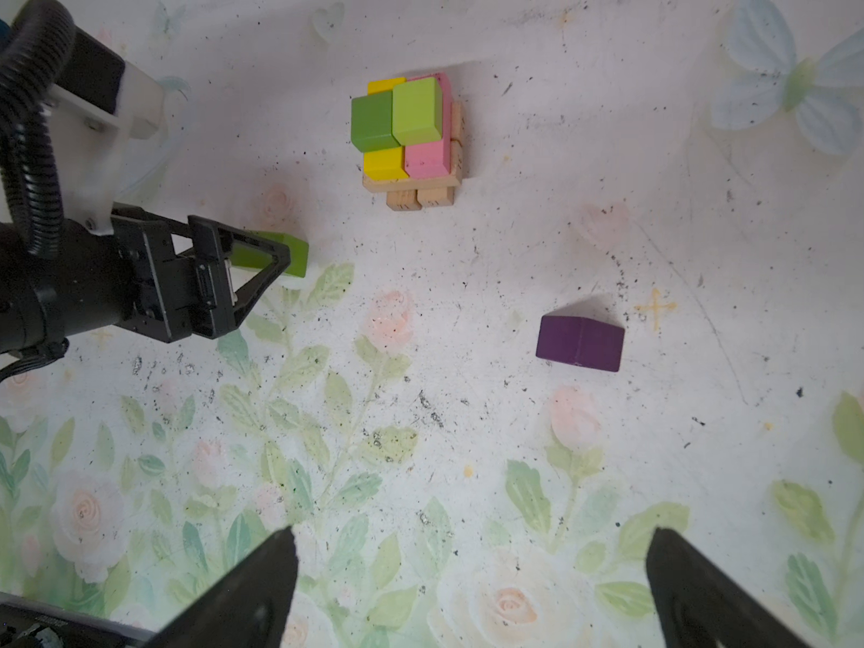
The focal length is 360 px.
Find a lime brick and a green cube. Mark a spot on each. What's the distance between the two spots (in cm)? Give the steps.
Lime brick: at (418, 109), depth ≈ 23.0 cm
Green cube: at (372, 120), depth ≈ 23.9 cm
Offset in the image plane ≈ 3.2 cm
Depth offset = 23.9 − 23.0 = 0.9 cm
Total distance = √(offset in the image plane² + depth offset²) = √(3.2² + 0.9²) = 3.3 cm
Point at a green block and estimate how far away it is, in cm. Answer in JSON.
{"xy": [297, 255], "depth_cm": 30.8}
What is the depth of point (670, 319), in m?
0.244
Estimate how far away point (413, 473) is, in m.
0.288
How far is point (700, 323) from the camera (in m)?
0.239
